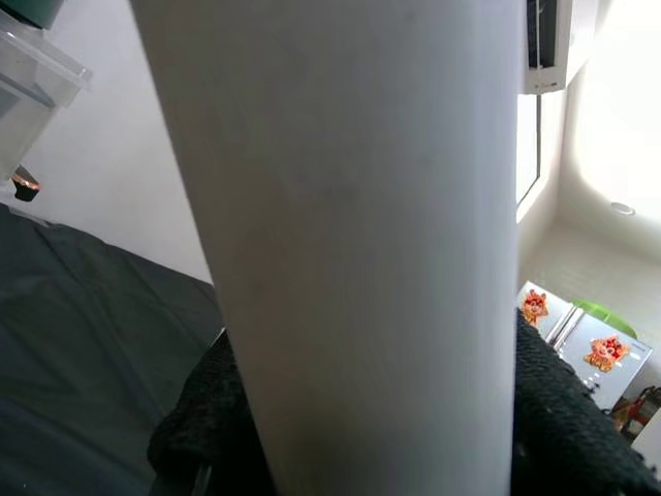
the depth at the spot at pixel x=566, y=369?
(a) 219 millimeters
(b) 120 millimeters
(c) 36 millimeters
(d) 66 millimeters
(d)

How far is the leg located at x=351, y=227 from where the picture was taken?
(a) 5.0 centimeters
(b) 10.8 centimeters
(a)

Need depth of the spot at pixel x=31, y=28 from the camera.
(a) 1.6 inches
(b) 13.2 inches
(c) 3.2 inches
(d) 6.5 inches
(b)

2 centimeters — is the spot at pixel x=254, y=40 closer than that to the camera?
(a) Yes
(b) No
(b)

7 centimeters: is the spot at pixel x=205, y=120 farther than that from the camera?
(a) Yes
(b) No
(b)

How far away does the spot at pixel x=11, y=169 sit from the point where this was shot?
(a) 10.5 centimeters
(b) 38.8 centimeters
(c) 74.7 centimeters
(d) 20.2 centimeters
(b)

